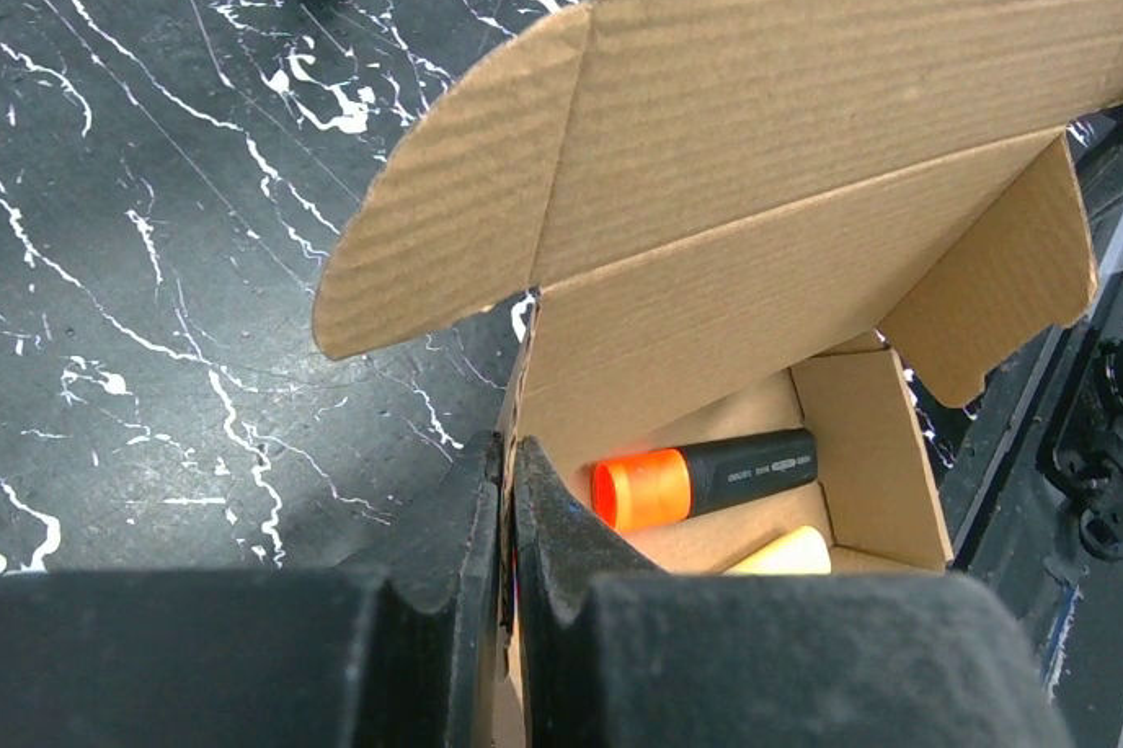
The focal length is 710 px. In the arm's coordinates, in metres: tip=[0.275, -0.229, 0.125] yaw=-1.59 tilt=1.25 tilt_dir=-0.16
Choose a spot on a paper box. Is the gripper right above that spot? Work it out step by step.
Paper box: pixel (748, 159)
Where the gripper would land: (381, 510)
Gap right in the picture ≈ 0.018 m
Gap up in the picture ≈ 0.039 m
Picture right, in the arm's axes = (cos(yaw), sin(yaw)) = (cos(-1.59), sin(-1.59)) = (-0.019, -1.000)
Picture up, in the arm's axes = (-sin(yaw), cos(yaw)) = (1.000, -0.019)
Move = gap right * picture right + gap up * picture up = 0.018 * (-0.019, -1.000) + 0.039 * (1.000, -0.019) = (0.039, -0.019) m
Target = tip + move = (0.275, -0.229) + (0.039, -0.019) = (0.314, -0.248) m
Length of the move = sqrt(0.039^2 + (-0.019)^2) = 0.043 m
Lined up (within 0.02 m)? 0.043 >= 0.02, so no
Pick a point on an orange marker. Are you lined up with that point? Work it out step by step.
Orange marker: pixel (658, 487)
Where the gripper would land: (381, 510)
Gap right in the picture ≈ 0.093 m
Gap up in the picture ≈ 0.010 m
Picture right, in the arm's axes = (cos(yaw), sin(yaw)) = (cos(-1.59), sin(-1.59)) = (-0.019, -1.000)
Picture up, in the arm's axes = (-sin(yaw), cos(yaw)) = (1.000, -0.019)
Move = gap right * picture right + gap up * picture up = 0.093 * (-0.019, -1.000) + 0.010 * (1.000, -0.019) = (0.008, -0.093) m
Target = tip + move = (0.275, -0.229) + (0.008, -0.093) = (0.283, -0.322) m
Length of the move = sqrt(0.008^2 + (-0.093)^2) = 0.093 m
Lined up (within 0.02 m)? 0.093 >= 0.02, so no
